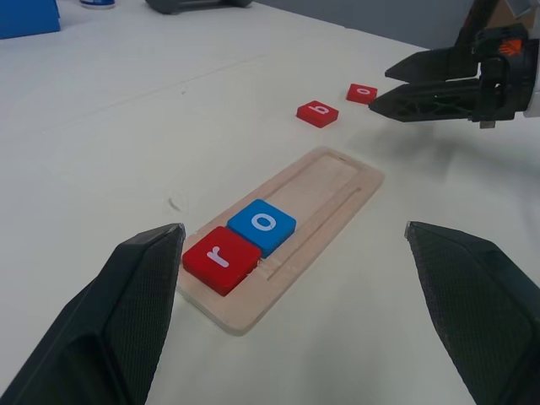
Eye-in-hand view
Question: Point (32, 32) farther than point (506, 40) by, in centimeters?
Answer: 20.6 centimetres.

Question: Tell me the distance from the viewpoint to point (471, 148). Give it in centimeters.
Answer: 29.4 centimetres.

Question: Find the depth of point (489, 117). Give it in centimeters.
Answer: 22.4 centimetres.

